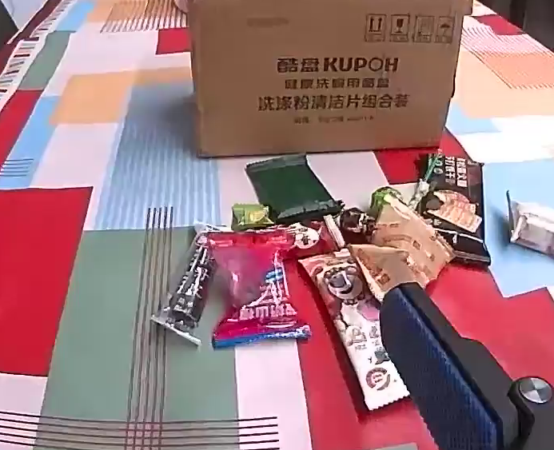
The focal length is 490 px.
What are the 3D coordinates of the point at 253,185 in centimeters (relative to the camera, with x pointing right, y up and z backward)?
(-1.9, 3.2, -39.8)

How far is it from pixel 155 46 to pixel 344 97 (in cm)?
34.1

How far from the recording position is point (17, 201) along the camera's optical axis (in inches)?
14.50

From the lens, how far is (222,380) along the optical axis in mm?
266

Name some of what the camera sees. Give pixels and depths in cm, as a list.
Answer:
- dark green flat pouch [292,186]: 38.2 cm
- red sweet bag [256,284]: 28.9 cm

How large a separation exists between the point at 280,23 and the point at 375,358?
9.53 inches

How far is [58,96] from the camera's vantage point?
20.06 inches

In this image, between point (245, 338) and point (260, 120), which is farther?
point (260, 120)

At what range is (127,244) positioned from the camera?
1.121 ft

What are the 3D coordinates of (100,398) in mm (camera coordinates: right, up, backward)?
(-93, -100, -250)

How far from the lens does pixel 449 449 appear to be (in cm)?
8.3

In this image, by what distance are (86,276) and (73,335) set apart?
5.1 cm

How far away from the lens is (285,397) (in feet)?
0.85

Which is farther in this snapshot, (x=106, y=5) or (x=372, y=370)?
(x=106, y=5)

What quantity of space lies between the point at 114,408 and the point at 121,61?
1.547 feet

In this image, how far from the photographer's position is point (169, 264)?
331 mm

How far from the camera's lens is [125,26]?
2.249ft

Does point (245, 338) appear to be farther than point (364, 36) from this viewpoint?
No
